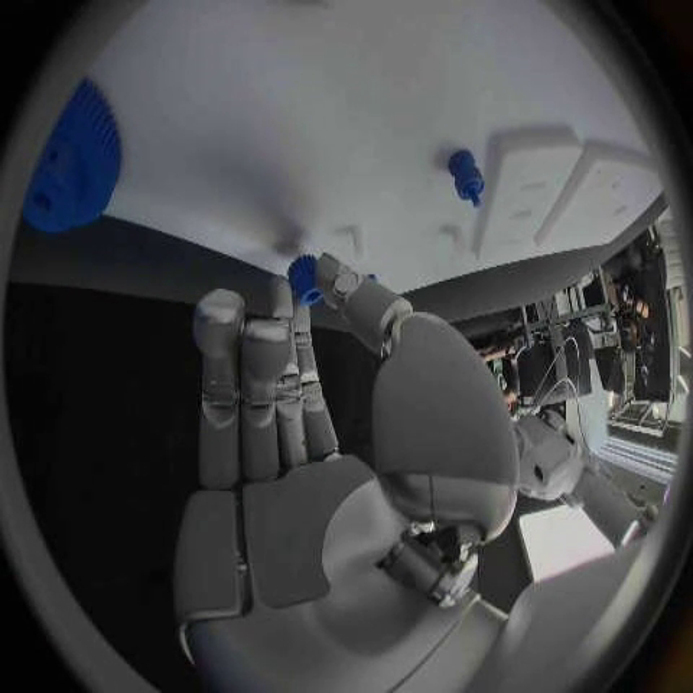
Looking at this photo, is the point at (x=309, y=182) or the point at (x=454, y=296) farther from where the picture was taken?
It would be the point at (x=454, y=296).

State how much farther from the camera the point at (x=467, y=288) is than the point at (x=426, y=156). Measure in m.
0.204 meters behind.

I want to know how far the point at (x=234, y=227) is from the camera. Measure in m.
Its depth is about 0.095 meters.

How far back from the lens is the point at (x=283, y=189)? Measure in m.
About 0.080 meters.

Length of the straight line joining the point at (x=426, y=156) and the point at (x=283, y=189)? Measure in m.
~0.069 meters

